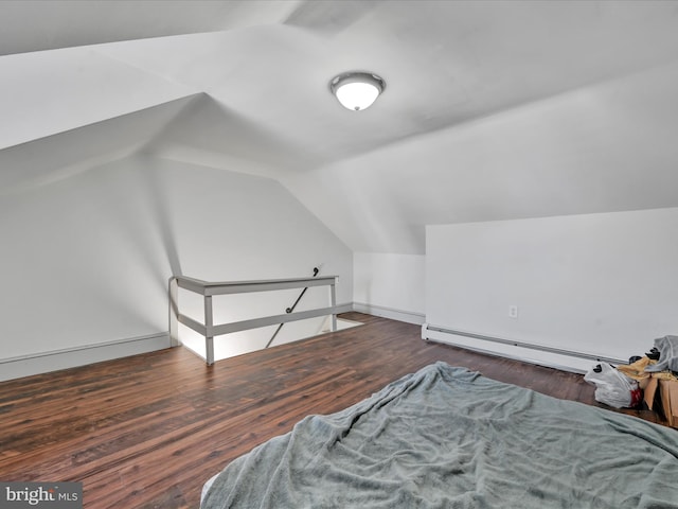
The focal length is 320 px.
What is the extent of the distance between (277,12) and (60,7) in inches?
32.8

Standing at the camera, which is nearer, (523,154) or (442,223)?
(523,154)

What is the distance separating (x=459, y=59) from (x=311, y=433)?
221 centimetres

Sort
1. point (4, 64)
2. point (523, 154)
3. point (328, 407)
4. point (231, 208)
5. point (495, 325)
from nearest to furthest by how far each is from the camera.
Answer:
point (4, 64), point (328, 407), point (523, 154), point (495, 325), point (231, 208)

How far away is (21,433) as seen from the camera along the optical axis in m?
1.89

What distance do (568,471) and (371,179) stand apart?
118 inches

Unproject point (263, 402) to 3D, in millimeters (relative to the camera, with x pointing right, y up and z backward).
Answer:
(-537, -1048, -2240)

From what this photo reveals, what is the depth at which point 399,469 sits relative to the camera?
148 cm

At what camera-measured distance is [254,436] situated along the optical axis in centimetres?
183

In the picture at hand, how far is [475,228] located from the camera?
3.52 metres

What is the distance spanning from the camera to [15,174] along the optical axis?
7.06 ft

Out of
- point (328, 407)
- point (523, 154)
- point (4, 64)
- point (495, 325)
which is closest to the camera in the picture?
point (4, 64)

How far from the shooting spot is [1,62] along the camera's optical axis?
3.78ft

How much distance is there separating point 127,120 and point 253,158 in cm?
157

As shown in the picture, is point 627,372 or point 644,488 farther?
point 627,372

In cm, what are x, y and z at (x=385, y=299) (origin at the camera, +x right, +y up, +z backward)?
(73, -72, -502)

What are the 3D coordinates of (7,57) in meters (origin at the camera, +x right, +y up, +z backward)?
(-1.20, 0.71, -1.15)

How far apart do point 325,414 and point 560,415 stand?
1.47 meters

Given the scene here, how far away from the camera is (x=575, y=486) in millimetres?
1386

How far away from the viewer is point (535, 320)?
121 inches

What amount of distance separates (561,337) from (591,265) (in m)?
0.71

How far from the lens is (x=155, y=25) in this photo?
113 cm

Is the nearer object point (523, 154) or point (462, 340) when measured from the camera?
point (523, 154)
